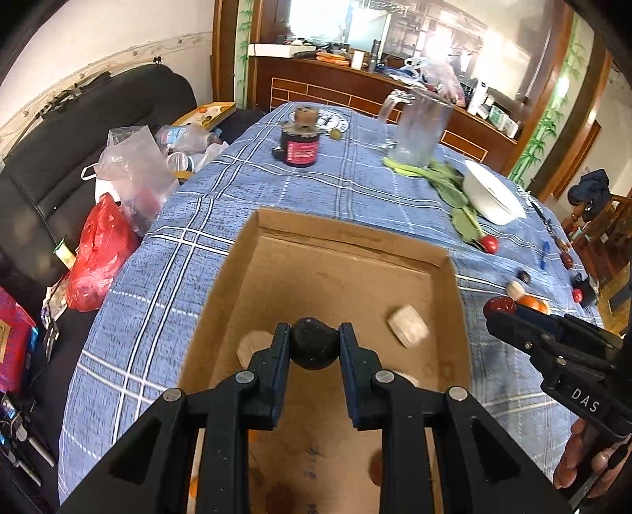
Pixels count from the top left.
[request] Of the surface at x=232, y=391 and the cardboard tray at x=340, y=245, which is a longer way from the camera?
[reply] The cardboard tray at x=340, y=245.
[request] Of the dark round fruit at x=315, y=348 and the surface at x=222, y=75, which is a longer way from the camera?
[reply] The surface at x=222, y=75.
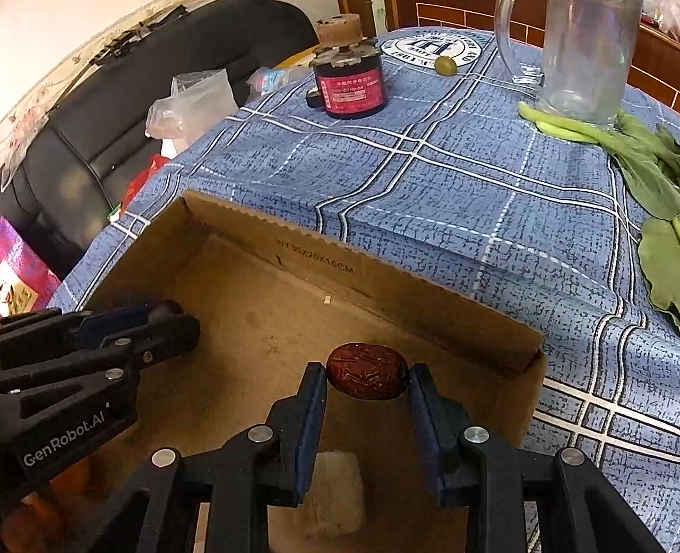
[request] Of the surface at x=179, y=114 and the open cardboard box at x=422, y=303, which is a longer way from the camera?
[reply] The surface at x=179, y=114.
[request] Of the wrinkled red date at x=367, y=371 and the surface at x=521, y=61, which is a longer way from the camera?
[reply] The surface at x=521, y=61.
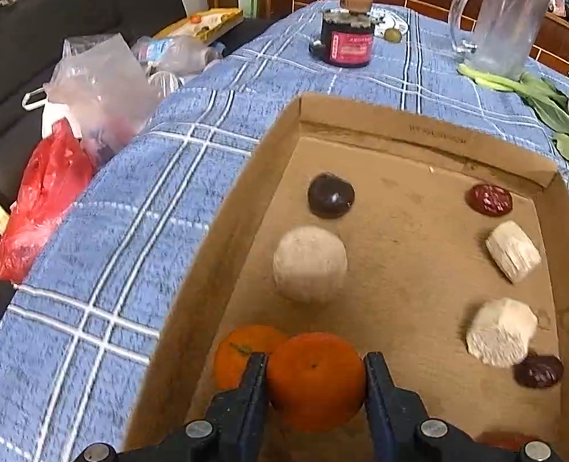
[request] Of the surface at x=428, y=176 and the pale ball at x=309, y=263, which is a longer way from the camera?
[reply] The surface at x=428, y=176.
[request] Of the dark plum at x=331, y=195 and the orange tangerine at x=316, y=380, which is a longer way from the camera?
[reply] The dark plum.
